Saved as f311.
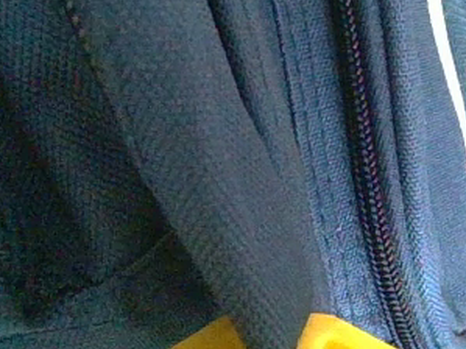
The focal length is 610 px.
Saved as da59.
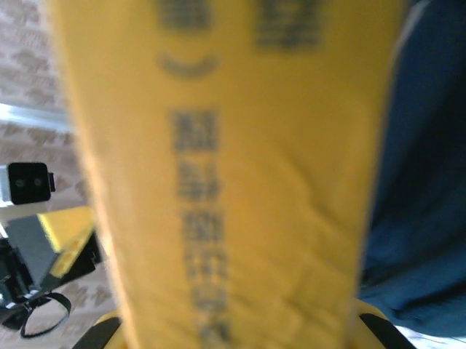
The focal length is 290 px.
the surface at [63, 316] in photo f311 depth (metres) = 0.097
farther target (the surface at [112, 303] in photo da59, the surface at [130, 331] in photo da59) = surface at [112, 303] in photo da59
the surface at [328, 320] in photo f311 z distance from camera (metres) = 0.090
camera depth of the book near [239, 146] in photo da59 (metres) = 0.047
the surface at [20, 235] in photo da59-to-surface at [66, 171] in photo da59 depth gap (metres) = 0.548
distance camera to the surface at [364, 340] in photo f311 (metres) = 0.082
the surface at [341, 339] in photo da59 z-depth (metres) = 0.054
